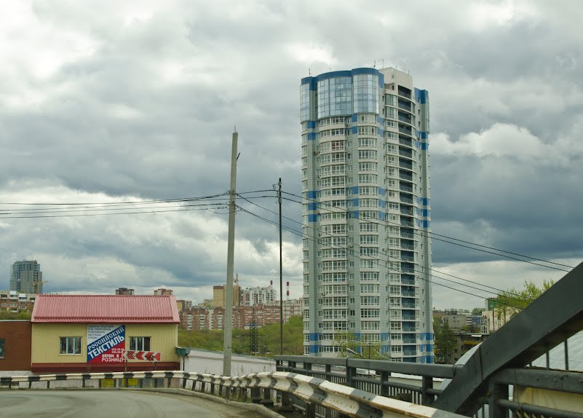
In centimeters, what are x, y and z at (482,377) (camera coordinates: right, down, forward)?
(164, 145, 608)

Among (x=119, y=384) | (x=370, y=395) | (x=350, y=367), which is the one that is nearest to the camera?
(x=370, y=395)

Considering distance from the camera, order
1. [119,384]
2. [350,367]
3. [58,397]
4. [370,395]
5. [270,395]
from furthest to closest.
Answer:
[119,384]
[58,397]
[270,395]
[350,367]
[370,395]

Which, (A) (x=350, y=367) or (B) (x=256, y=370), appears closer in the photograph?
(A) (x=350, y=367)

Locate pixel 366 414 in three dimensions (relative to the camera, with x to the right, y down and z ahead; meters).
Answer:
(0.79, 2.18, 7.46)

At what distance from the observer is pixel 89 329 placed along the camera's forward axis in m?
54.2

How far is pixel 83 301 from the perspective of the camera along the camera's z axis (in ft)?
184

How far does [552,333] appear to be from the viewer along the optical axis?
5.22m

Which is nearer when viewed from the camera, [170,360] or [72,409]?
[72,409]

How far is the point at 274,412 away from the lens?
12688 millimetres

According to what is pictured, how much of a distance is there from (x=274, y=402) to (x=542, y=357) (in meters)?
9.49

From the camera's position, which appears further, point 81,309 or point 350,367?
point 81,309

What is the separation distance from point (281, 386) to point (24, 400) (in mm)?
14557

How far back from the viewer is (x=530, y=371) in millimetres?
5517

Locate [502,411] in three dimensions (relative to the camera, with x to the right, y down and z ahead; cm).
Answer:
(177, 170, 594)

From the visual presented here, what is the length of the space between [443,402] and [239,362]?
5315 centimetres

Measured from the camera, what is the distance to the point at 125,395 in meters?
28.1

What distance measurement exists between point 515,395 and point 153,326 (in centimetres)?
5178

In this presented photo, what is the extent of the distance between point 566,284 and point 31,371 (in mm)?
53602

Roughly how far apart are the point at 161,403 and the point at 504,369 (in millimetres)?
16009

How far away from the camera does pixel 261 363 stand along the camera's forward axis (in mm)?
60366

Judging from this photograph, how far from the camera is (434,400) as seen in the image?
7.32 metres

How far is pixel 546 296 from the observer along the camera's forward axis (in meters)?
5.28
